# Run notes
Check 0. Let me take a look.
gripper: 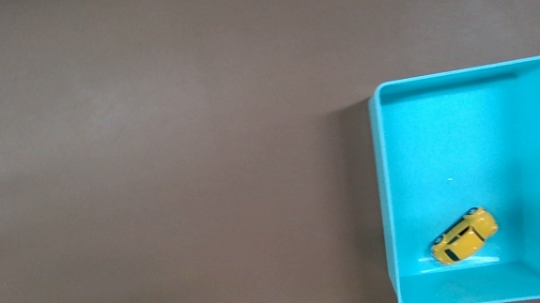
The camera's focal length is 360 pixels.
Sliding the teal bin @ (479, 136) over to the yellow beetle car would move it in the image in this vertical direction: down.
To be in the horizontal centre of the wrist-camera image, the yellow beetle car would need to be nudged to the left.
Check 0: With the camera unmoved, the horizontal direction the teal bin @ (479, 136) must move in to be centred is left.
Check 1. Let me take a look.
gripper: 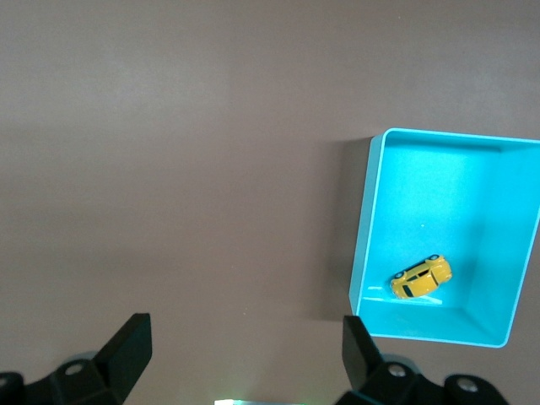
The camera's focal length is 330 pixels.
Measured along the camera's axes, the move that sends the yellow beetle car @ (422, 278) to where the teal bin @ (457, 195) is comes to 61 mm to the right, 141 mm up and 5 mm forward.
